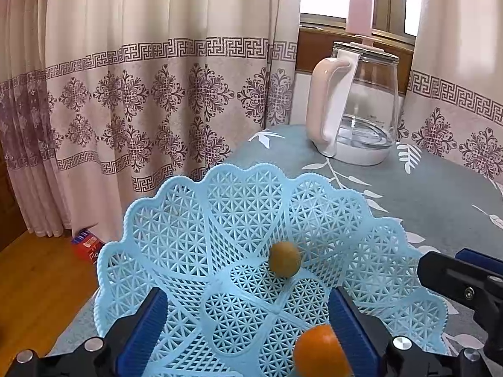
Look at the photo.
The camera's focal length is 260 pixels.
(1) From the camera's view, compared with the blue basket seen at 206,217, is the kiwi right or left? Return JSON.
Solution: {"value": "right"}
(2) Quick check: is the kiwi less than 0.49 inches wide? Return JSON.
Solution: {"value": false}
